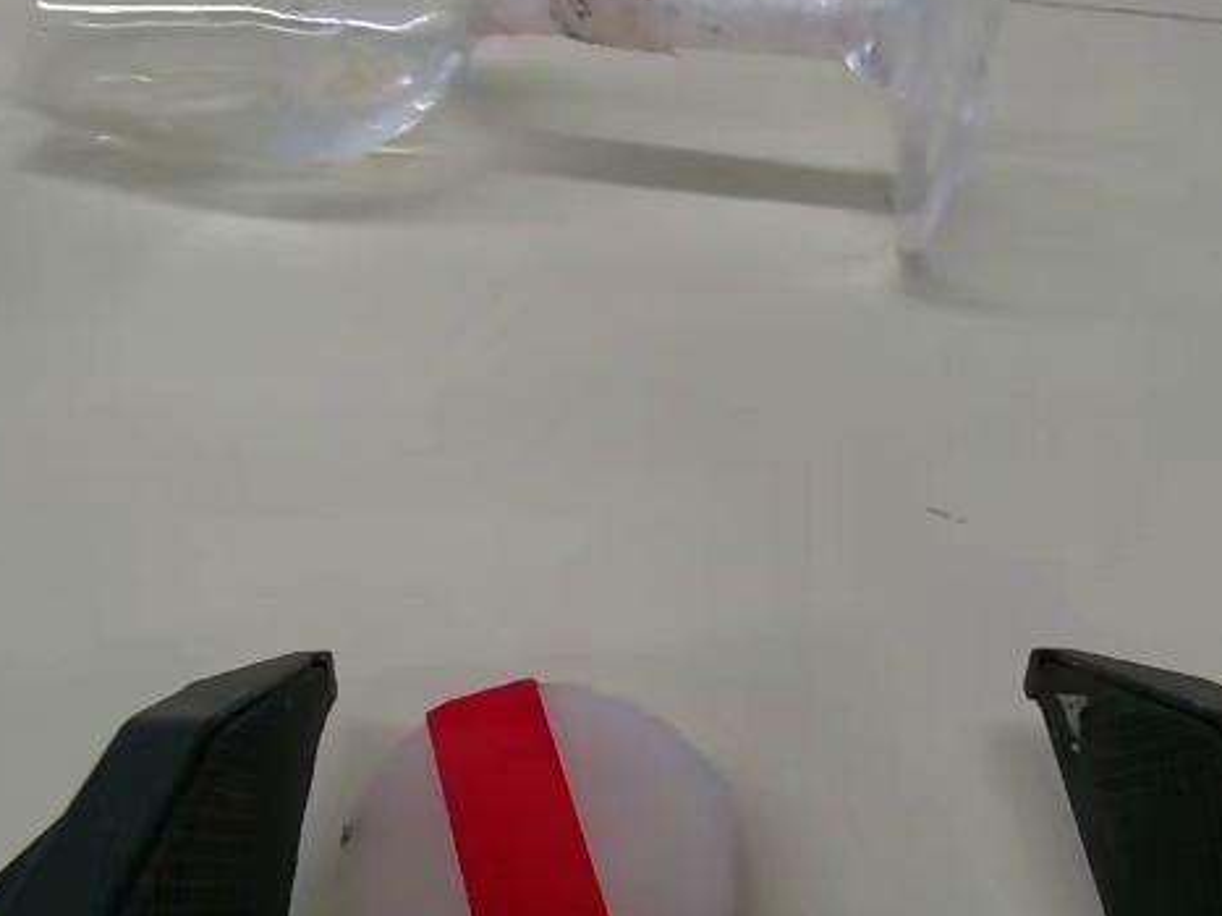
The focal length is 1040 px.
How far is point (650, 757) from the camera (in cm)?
9.8
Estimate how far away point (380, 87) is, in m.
0.18
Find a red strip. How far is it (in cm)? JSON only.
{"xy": [529, 875], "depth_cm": 9.0}
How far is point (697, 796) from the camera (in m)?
0.10
